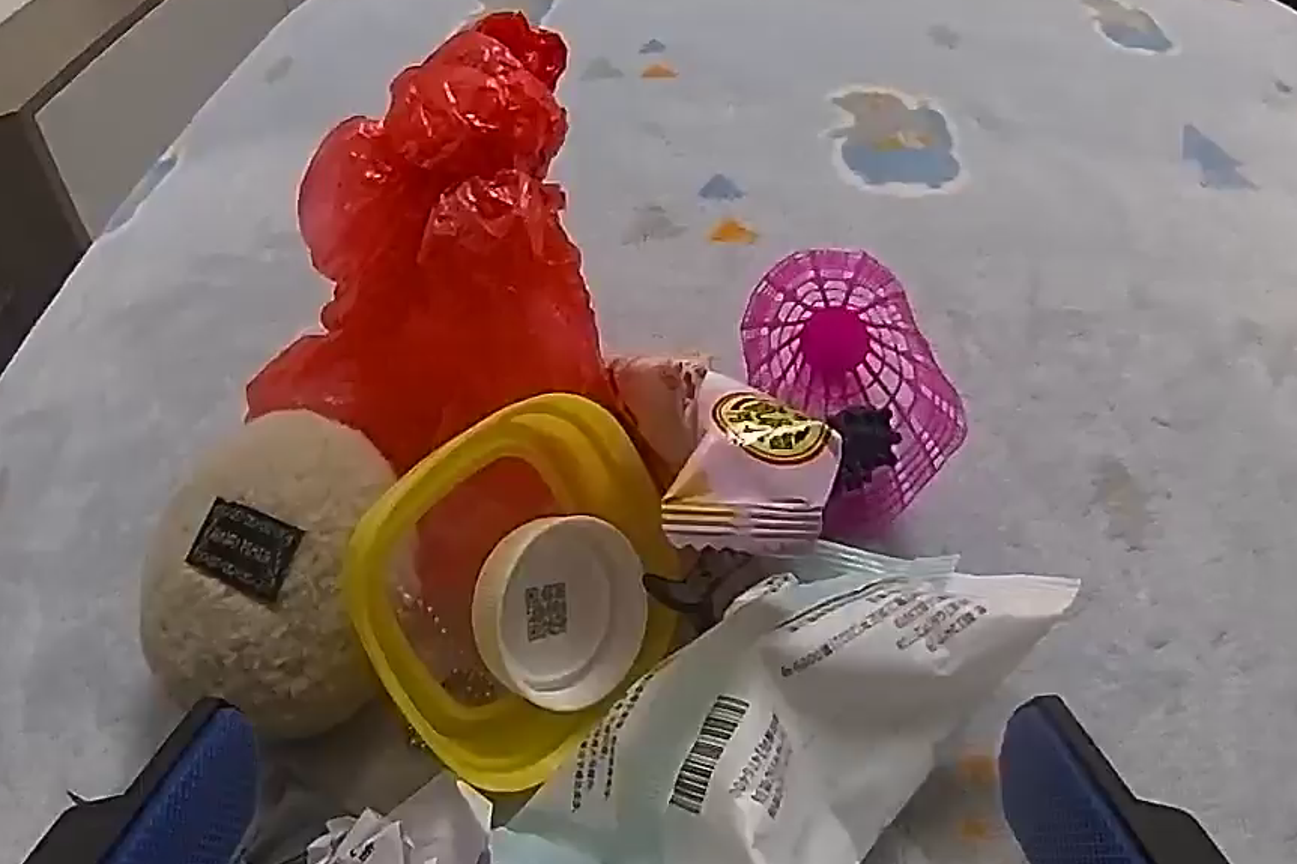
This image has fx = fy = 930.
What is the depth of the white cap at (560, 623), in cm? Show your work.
Actual size: about 4.1 cm
Endpoints: (560, 517), (560, 711)
Size in the image = 711 - 517 = 194 px
Depth = focal length * actual size / size in the image = 930 * 4.1 / 194 = 19.7 cm
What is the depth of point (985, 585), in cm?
17.1
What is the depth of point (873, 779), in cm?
16.2
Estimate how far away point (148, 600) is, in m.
0.183
